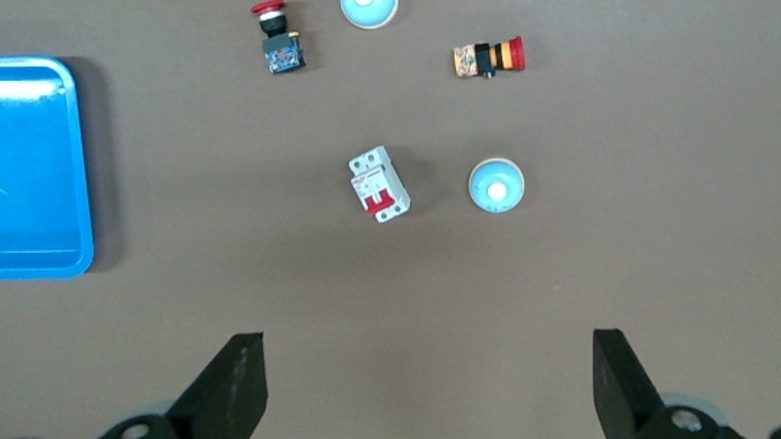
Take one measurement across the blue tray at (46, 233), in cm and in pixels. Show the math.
Physical size: about 26.3 cm
Edge pixels: (46, 58), (46, 277)
Size in the image = 277 - 58 = 219 px
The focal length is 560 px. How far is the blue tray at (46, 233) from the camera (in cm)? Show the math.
Distance = focal length * physical size / size in the image = 560 * 26.3 / 219 = 67.3 cm
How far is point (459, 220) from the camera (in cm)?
66.5
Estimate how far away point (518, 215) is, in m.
0.661
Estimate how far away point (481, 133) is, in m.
0.651
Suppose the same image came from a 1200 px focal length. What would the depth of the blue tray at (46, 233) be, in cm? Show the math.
Distance = focal length * physical size / size in the image = 1200 * 26.3 / 219 = 144.1 cm
